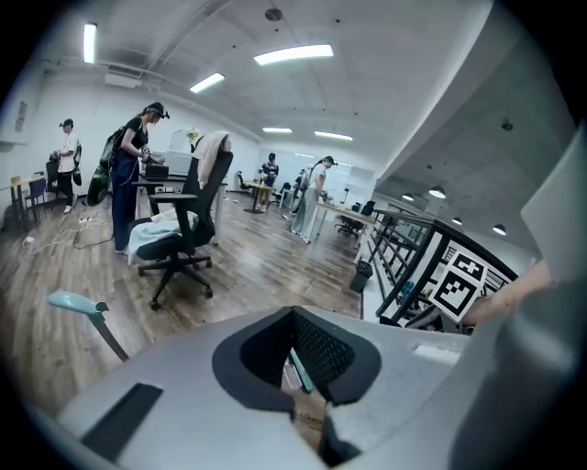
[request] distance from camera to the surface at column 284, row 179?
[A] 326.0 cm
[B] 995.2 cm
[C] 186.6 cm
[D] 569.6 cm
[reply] [D] 569.6 cm
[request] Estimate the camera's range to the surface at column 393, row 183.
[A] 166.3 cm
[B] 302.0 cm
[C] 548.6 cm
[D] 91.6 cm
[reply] [C] 548.6 cm
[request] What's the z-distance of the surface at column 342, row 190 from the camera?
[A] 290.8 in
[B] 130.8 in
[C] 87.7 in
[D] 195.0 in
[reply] [D] 195.0 in
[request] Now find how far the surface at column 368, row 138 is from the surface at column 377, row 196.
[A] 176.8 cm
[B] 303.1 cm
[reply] [B] 303.1 cm
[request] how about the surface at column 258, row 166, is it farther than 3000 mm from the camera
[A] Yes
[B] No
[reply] [A] Yes
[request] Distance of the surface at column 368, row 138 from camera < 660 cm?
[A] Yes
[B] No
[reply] [A] Yes
